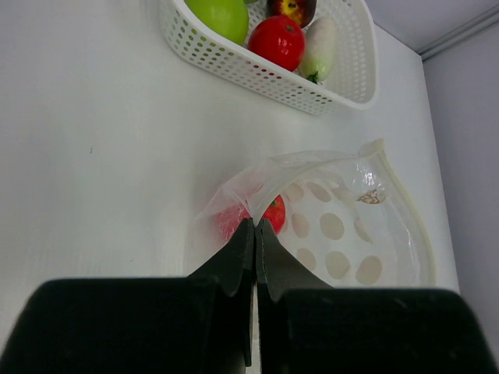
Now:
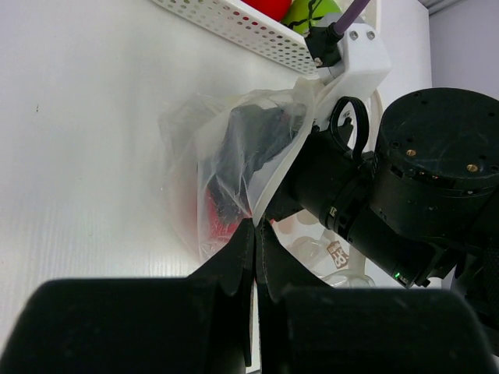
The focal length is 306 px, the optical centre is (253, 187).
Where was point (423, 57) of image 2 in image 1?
[422, 97]
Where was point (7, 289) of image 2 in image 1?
hidden
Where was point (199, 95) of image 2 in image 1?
[224, 136]
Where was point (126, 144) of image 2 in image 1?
[163, 179]
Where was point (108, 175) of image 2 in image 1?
[147, 207]
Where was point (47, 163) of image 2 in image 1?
[97, 196]
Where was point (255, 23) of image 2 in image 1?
[272, 74]
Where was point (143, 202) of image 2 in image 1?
[176, 231]
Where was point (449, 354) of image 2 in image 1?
on the gripper
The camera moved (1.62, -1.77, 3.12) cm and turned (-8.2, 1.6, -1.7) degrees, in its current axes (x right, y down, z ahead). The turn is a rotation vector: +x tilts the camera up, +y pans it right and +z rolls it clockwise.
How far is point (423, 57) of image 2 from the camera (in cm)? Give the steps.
In image 1: (422, 97)
Lens distortion: small
Corrected for the turn = (422, 97) rotated by (8.2, -1.6, 1.7) degrees = (423, 54)
Shift in y = 54 − 57 = -3 px, too small to triangulate
Depth by eye ≈ 70.3 cm
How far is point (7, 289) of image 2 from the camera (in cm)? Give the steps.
In image 1: hidden, so can't triangulate
Depth by eye ≈ 23.7 cm
